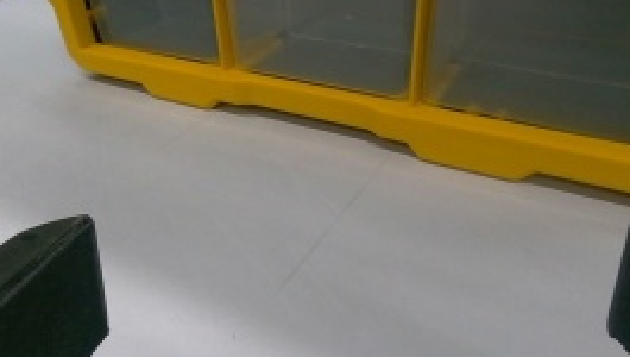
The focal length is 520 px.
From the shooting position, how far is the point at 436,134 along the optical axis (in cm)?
25.7

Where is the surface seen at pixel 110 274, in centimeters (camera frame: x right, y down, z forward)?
(-8.4, 4.0, 20.9)

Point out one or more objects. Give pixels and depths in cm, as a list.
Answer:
- bottom drawers (583,41): 21.9 cm

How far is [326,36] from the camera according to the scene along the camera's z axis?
0.911ft

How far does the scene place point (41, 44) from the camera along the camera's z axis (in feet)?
1.485

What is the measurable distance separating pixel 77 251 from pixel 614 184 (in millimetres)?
226

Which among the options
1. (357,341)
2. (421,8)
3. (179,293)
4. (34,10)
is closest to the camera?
(357,341)

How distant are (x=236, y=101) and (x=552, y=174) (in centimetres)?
18.1

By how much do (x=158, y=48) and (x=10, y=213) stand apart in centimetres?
14.8

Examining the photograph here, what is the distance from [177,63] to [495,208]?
215 millimetres

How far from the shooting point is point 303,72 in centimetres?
29.6

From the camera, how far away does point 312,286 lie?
0.200 m

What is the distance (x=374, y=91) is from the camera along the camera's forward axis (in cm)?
27.8

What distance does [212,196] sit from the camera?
25.4 centimetres

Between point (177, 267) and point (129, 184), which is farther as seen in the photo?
point (129, 184)

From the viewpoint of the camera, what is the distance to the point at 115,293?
0.657ft

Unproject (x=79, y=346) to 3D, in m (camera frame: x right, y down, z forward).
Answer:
(-0.038, 0.027, 0.081)

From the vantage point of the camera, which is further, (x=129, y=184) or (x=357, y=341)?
(x=129, y=184)
